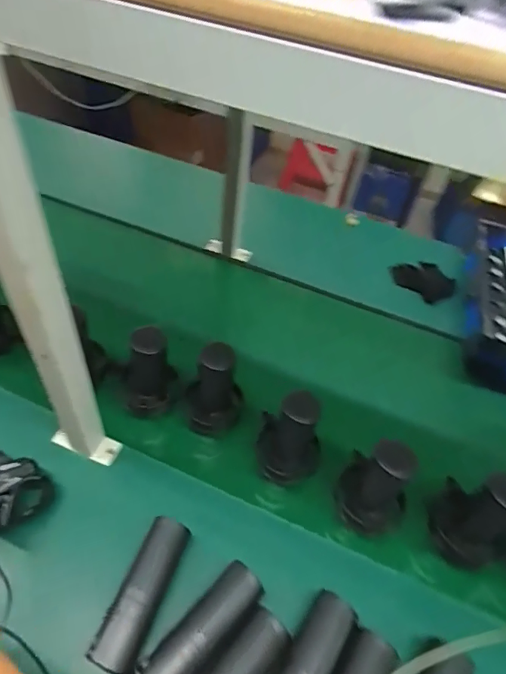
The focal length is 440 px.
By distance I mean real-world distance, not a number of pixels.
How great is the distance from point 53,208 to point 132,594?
924 mm

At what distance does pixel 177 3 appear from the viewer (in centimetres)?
23.9

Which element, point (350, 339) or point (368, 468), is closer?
point (368, 468)

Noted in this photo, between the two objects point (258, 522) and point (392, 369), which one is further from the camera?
point (392, 369)

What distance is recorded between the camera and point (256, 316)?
94.8 centimetres

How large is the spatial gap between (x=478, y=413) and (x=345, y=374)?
0.844 feet

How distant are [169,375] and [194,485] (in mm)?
182

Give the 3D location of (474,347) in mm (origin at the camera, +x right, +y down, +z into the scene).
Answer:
(450, 21, 906)

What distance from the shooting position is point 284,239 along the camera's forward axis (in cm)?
112.7

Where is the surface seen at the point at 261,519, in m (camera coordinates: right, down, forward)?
(0.013, 0.268, 0.661)

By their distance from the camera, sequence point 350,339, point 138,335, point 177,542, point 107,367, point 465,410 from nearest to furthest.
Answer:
point 177,542 → point 138,335 → point 107,367 → point 465,410 → point 350,339

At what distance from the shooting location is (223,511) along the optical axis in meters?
0.66

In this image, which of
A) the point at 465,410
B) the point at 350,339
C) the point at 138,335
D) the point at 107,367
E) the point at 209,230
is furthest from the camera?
the point at 209,230

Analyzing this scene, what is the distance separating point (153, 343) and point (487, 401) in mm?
641

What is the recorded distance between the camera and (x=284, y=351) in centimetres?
95.4

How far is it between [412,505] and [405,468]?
6.36 inches

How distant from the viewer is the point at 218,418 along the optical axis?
717 mm

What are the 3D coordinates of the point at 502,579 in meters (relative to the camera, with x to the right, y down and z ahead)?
(0.353, 0.343, 0.647)

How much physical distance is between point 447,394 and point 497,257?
452mm

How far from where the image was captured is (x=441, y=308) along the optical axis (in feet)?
3.37

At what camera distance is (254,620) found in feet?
1.75

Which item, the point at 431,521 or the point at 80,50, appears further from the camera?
the point at 431,521

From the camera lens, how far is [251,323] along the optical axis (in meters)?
0.95
